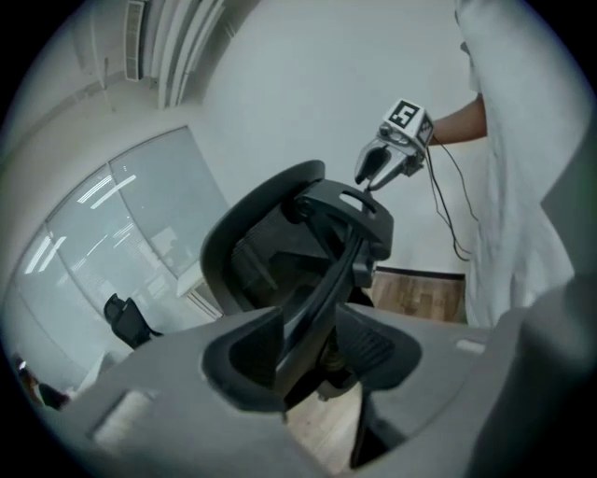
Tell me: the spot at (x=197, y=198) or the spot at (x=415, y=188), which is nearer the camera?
The spot at (x=415, y=188) sits closer.
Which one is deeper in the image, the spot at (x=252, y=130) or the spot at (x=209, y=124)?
Looks like the spot at (x=209, y=124).
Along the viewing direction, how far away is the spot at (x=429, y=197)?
The camera is 2 ft from the spot at (x=429, y=197).
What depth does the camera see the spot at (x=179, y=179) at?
I'd estimate 4 ft.
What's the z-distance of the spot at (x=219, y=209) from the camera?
I'd estimate 5 ft.
